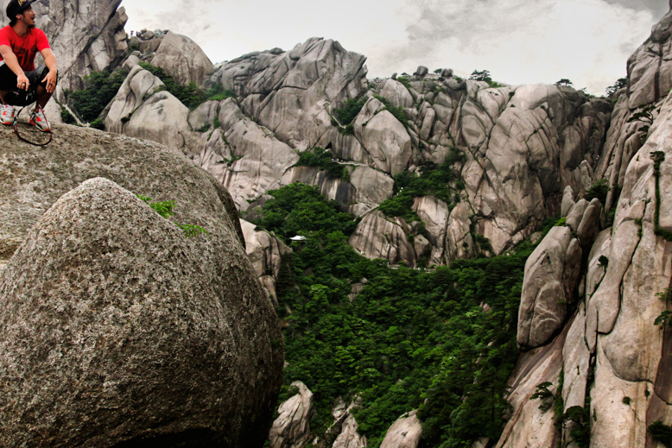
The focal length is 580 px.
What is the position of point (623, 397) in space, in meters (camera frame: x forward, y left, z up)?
(21.53, -10.82, -6.52)

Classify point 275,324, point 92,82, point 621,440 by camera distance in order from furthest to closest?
point 92,82 > point 621,440 > point 275,324

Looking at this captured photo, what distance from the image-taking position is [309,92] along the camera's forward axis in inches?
2602

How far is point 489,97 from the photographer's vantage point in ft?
204

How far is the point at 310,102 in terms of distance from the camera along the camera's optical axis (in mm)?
65704

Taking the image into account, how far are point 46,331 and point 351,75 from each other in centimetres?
6586

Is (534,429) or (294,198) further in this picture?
(294,198)

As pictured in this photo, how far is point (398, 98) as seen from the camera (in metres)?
64.8

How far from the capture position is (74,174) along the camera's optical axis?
7.15 metres

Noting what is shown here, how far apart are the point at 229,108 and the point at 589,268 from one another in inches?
1910

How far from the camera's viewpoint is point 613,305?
23.6 m

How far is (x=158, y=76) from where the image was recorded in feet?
223

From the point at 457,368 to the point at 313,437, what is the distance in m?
11.1

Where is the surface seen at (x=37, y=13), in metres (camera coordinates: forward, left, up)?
(66.19, 33.30, 23.68)

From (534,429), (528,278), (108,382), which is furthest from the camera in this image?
(528,278)

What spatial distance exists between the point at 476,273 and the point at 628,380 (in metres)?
26.2

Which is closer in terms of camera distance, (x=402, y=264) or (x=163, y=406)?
(x=163, y=406)

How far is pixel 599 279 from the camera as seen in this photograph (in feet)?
84.1

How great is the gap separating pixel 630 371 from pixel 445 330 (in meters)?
21.0

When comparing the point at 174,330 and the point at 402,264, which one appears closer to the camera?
the point at 174,330

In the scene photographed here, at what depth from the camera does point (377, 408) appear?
3780cm

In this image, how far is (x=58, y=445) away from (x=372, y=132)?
5877 cm

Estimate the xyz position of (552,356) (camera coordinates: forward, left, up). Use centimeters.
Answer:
(2706, -1020, -624)
